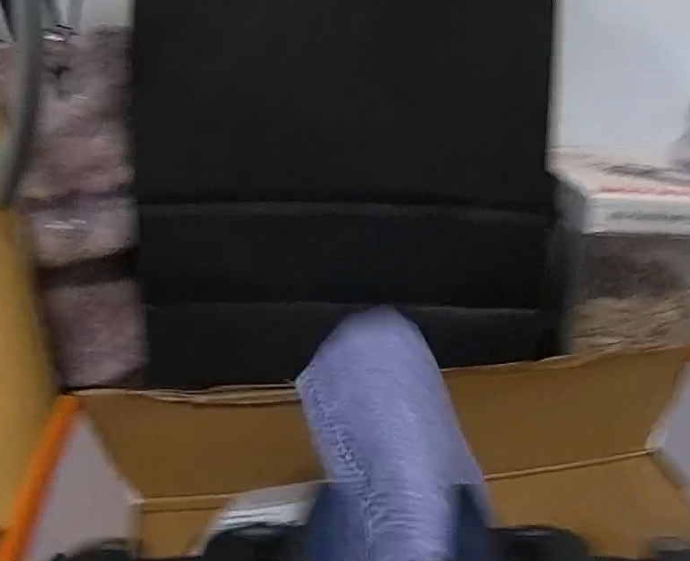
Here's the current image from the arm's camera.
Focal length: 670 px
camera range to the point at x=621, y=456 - 34.4 cm
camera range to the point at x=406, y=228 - 39.2 cm
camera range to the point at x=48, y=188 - 38.0 cm
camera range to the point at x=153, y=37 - 36.7 cm
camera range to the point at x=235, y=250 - 40.4 cm
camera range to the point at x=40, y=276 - 40.8 cm
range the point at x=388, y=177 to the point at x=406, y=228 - 3.3 cm
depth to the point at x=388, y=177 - 38.4 cm
